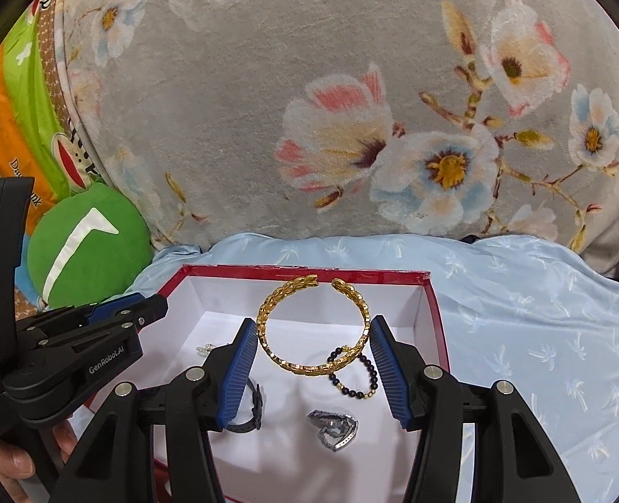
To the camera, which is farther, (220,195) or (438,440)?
(220,195)

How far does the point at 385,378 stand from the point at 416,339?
0.224 metres

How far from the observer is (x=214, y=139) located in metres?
0.365

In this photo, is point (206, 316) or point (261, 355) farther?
point (206, 316)

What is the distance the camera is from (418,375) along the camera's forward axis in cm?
7.3

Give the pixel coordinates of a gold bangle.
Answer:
[312,330]

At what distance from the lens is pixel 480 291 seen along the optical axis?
0.300m

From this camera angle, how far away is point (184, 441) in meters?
0.046

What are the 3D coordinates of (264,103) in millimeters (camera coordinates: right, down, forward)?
(-63, -207, 314)

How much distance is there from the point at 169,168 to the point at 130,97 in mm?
170

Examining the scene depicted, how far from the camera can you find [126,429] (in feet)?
0.146

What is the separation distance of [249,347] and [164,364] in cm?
26.7

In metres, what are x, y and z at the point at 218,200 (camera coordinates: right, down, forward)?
(-0.168, -0.095, 0.447)

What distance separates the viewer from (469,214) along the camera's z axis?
380 millimetres

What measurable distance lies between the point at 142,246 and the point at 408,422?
2.082ft

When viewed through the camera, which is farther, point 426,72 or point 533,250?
point 533,250

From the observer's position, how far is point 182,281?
334 millimetres

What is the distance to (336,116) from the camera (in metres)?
0.315
